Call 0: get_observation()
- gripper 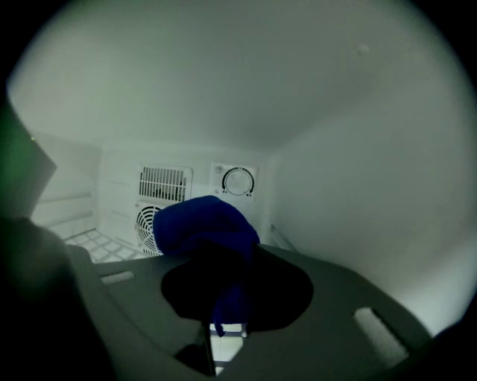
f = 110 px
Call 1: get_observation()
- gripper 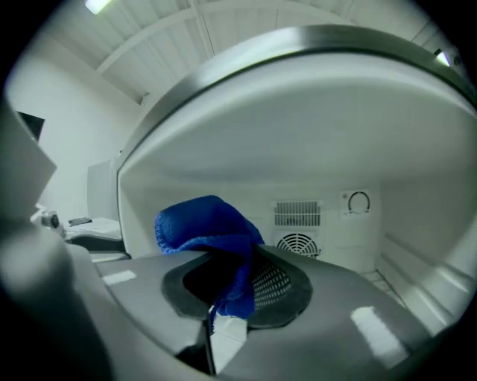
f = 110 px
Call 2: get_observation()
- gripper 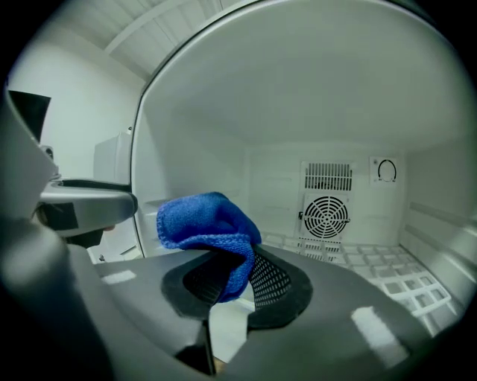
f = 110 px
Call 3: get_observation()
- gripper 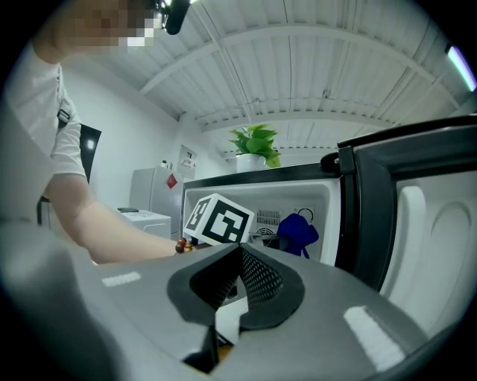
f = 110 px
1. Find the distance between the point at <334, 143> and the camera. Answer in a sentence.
The point at <334, 143> appears at a camera distance of 260cm.
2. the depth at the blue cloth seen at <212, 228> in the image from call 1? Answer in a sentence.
The distance between the camera and the blue cloth seen at <212, 228> in the image from call 1 comes out to 9cm.
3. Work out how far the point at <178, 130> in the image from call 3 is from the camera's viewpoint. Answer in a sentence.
The point at <178, 130> in the image from call 3 appears at a camera distance of 196cm.
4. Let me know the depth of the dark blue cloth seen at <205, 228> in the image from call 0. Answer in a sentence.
The distance from the camera to the dark blue cloth seen at <205, 228> in the image from call 0 is 9cm.
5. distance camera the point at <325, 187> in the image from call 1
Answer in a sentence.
The estimated depth of the point at <325, 187> in the image from call 1 from the camera is 18cm.
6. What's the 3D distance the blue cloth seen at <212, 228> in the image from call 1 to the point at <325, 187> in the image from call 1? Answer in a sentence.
Measured point to point, the blue cloth seen at <212, 228> in the image from call 1 and the point at <325, 187> in the image from call 1 are 20cm apart.
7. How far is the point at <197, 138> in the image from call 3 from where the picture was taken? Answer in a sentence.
From the look of it, the point at <197, 138> in the image from call 3 is 238cm from the camera.
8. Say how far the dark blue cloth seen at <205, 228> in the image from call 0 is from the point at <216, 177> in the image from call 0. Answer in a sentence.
The dark blue cloth seen at <205, 228> in the image from call 0 and the point at <216, 177> in the image from call 0 are 9cm apart.
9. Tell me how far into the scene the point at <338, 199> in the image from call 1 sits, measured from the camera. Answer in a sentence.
The distance from the camera to the point at <338, 199> in the image from call 1 is 17cm.
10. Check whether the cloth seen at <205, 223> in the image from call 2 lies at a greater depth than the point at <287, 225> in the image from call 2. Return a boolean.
false
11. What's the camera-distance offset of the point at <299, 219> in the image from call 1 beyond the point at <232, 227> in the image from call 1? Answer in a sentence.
Taking the point at <232, 227> in the image from call 1 as the reference, the point at <299, 219> in the image from call 1 is farther away by 11cm.
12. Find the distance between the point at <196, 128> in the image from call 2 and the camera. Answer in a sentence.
The point at <196, 128> in the image from call 2 is at a depth of 13cm.
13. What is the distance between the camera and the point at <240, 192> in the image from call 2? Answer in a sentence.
From the lens, the point at <240, 192> in the image from call 2 is about 24cm away.
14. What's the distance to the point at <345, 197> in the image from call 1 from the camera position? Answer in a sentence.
The point at <345, 197> in the image from call 1 lies at roughly 16cm from the camera.
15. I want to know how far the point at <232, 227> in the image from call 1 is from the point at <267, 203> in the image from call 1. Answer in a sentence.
The point at <232, 227> in the image from call 1 and the point at <267, 203> in the image from call 1 are 15cm apart.
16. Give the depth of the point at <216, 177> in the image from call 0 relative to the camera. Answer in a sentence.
The point at <216, 177> in the image from call 0 sits 16cm from the camera.
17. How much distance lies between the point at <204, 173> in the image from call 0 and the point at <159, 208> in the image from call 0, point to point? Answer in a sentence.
Between the point at <204, 173> in the image from call 0 and the point at <159, 208> in the image from call 0, the distance is 9cm.
